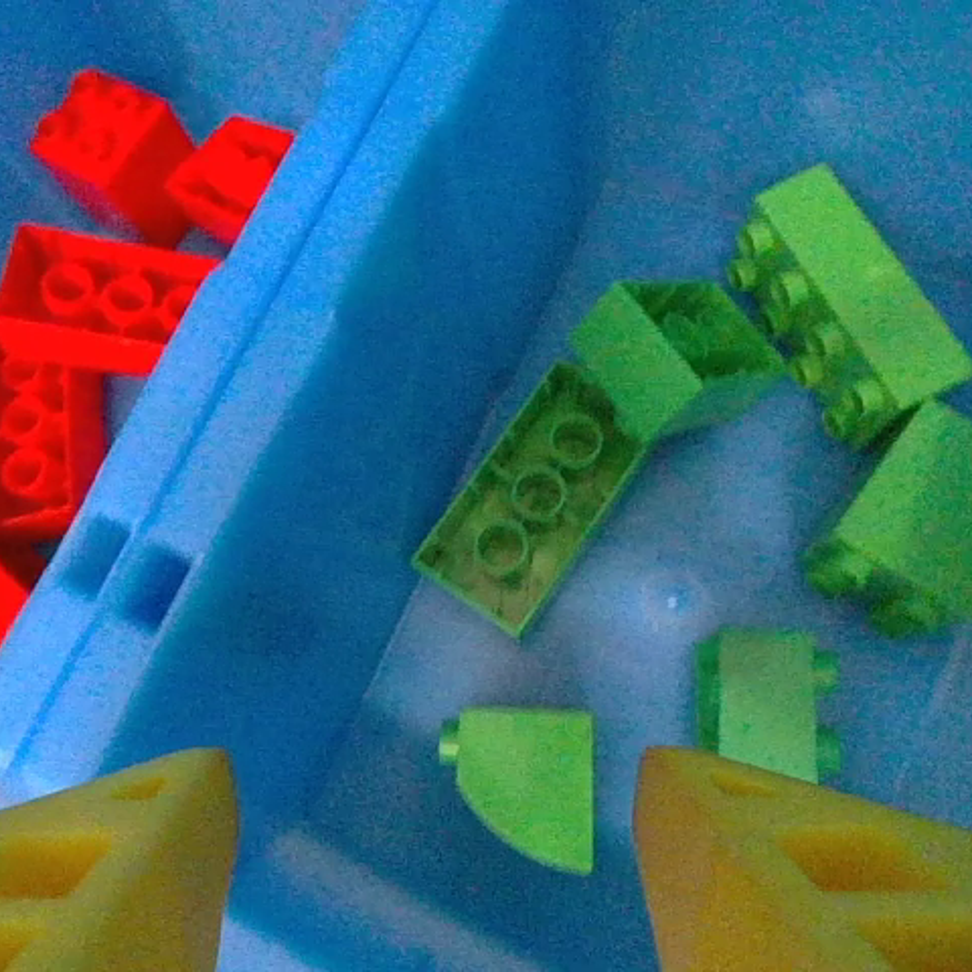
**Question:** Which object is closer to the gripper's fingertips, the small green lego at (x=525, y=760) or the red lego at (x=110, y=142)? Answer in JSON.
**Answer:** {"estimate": "small green lego"}

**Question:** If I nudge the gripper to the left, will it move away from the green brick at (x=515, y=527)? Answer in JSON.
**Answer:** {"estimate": true}

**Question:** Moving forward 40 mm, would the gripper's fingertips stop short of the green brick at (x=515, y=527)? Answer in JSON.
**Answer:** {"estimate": true}

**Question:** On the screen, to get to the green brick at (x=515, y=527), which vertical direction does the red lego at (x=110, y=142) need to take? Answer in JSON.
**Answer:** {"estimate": "down"}

